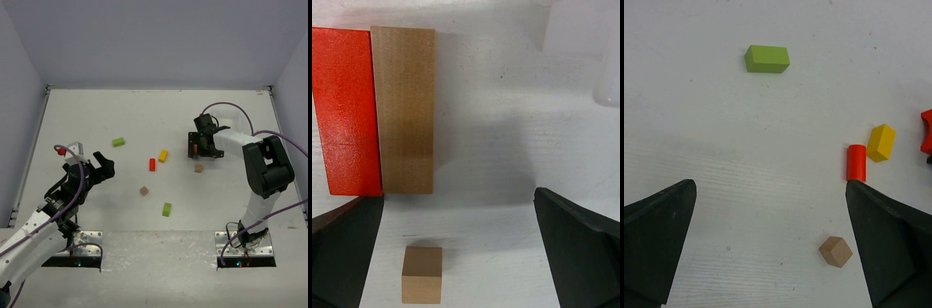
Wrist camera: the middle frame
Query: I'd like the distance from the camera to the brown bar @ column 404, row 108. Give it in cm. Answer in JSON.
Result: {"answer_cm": 10.7}
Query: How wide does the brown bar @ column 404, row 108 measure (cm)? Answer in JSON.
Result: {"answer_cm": 2.4}
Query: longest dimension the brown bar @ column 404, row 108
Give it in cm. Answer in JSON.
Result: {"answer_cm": 7.3}
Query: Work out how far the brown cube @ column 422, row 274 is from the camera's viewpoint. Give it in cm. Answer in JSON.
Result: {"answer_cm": 15.1}
